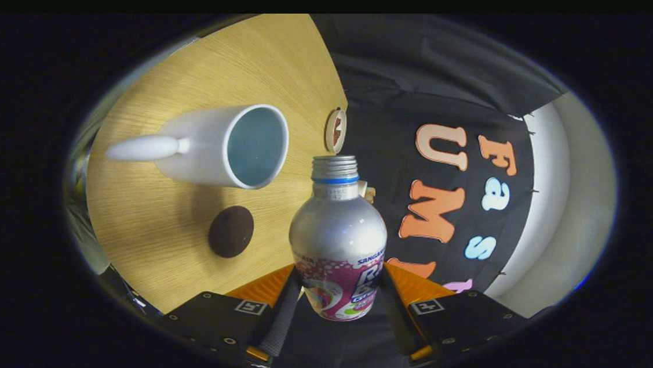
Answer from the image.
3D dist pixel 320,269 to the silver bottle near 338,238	1.1 in.
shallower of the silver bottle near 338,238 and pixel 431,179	The silver bottle near 338,238.
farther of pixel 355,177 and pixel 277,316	Pixel 355,177.
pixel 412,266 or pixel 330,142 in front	Pixel 330,142.
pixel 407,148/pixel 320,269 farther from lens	Pixel 407,148.
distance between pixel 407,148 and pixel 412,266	29.2 in.
